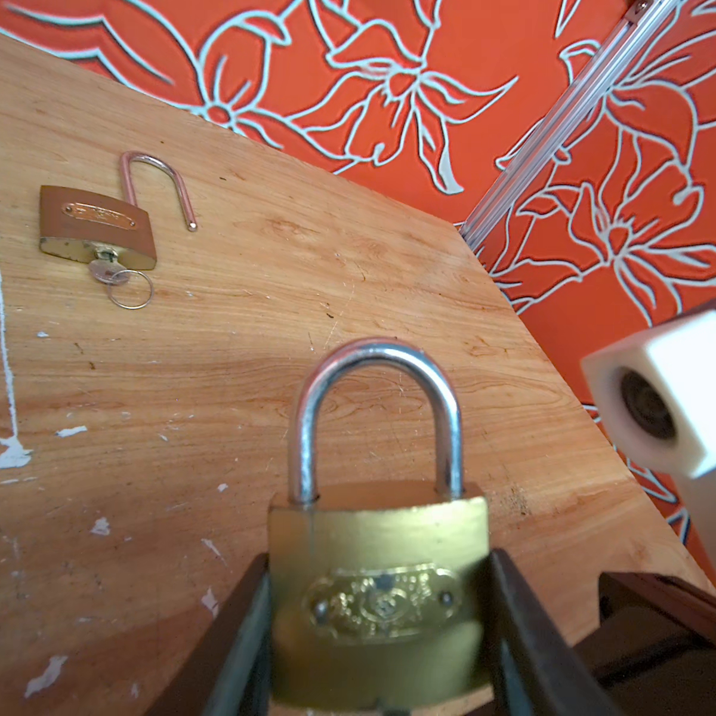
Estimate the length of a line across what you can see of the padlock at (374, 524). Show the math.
True size ≈ 4.7 cm
Edges: (268, 526), (487, 522)
Size in pixels = √((487 - 268)² + (526 - 522)²) = 219 px
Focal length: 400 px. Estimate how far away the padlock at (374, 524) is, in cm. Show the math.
Depth = focal length · true size / size in pixels = 400 · 4.7 / 219 = 8.6 cm
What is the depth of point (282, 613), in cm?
8.1
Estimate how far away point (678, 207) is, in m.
0.524
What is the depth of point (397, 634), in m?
0.081
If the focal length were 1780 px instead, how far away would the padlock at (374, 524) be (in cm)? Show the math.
Depth = focal length · true size / size in pixels = 1780 · 4.7 / 219 = 38.2 cm
